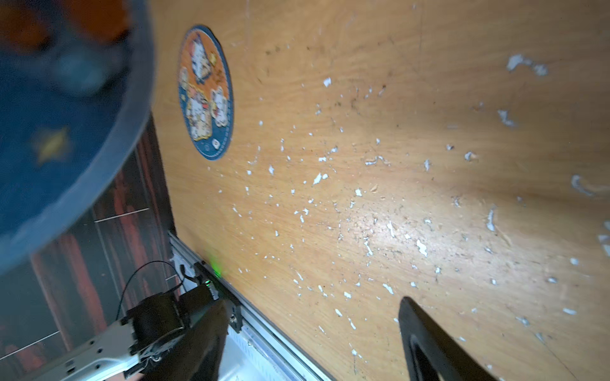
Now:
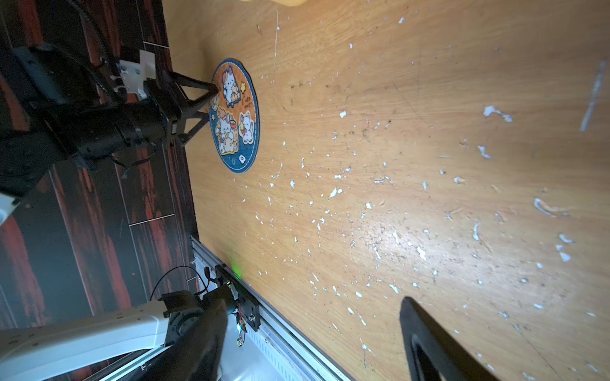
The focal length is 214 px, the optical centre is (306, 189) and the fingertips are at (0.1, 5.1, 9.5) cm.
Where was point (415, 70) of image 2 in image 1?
[416, 17]
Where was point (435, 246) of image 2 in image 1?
[439, 238]
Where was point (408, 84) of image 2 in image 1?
[408, 35]
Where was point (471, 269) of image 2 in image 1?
[484, 266]
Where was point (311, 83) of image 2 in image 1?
[290, 46]
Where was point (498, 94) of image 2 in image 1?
[528, 37]
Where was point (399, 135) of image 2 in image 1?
[395, 104]
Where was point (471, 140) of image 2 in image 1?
[488, 103]
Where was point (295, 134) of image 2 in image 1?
[272, 111]
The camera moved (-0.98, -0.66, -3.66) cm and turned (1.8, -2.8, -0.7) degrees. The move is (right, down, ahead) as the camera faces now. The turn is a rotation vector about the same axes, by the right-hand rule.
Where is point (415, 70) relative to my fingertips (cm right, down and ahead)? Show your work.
In image 1: (416, 17)
Lens distortion: small
Without the rotation = (416, 17) rotated by (-1.8, 2.8, 0.7) degrees = (429, 25)
Disparity in y = 25 - 70 = -45 px
Pixels from centre = 25 - 189 = -164 px
Depth = (focal length * move down - pixels from centre * move ahead) / disparity = (214 * (-0.66) - (-164) * (-3.66)) / (-45) = (-141.24 - 600.24) / (-45) = -741.48 / (-45) = 16.5 cm
Right of the camera ≈ 8.4 cm
Down from the camera ≈ -8.6 cm
Offset = (right, down, depth) - fingertips = (8.4, -8.6, 16.5) - (0.1, 5.1, 9.5) = (8.3, -13.7, 7.0) cm
If I closed now, would that point be between the fingertips? no
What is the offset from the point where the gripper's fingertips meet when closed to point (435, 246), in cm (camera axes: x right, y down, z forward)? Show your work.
In image 1: (439, 238)
Lens distortion: small
Without the rotation = (439, 238) rotated by (-1.8, 2.8, 0.7) degrees = (454, 249)
Disparity in x = 454 - 435 = 19 px
Pixels from centre = 454 - 306 = 148 px
Depth = (focal length * move right - pixels from centre * move ahead) / disparity = (214 * (-0.98) - 148 * (-3.66)) / 19 = (-209.72 - (-541.68)) / 19 = 331.96 / 19 = 17.5 cm
Right of the camera ≈ 10.6 cm
Down from the camera ≈ 4.3 cm
Offset = (right, down, depth) - fingertips = (10.6, 4.3, 17.5) - (0.1, 5.1, 9.5) = (10.5, -0.8, 8.0) cm
If I closed now, would that point be between the fingertips? no
